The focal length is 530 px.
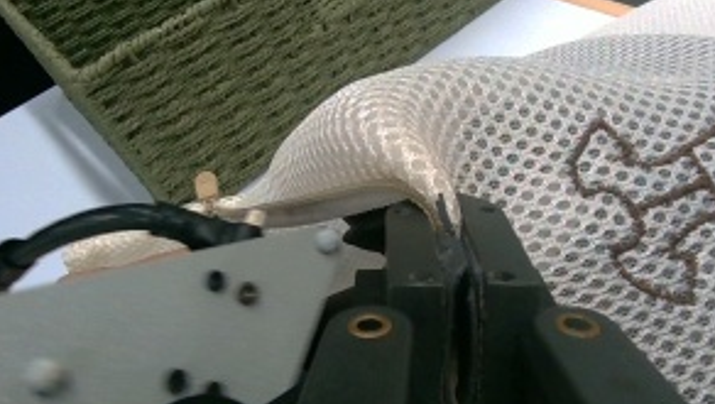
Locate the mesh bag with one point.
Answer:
(637, 138)

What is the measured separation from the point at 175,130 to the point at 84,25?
24.4 cm

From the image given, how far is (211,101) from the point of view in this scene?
0.325 m

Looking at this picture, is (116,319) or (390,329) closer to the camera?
(390,329)

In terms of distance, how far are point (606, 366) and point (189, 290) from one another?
80 mm

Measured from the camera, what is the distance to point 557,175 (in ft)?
0.466

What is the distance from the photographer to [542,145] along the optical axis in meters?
0.144

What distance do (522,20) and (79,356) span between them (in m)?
0.419

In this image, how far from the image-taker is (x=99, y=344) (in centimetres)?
9.8

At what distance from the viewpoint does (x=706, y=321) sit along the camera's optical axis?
135mm

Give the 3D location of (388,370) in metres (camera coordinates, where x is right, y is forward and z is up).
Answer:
(0.004, 0.062, -0.020)

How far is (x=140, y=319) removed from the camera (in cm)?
10.3

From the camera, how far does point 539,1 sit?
1.451 ft

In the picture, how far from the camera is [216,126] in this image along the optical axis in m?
0.335

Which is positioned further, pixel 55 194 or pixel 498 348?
pixel 55 194

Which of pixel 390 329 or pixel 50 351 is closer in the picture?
pixel 390 329

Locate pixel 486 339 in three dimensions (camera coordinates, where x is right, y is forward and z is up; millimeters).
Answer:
(19, 76, -20)

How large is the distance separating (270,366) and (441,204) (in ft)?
0.158
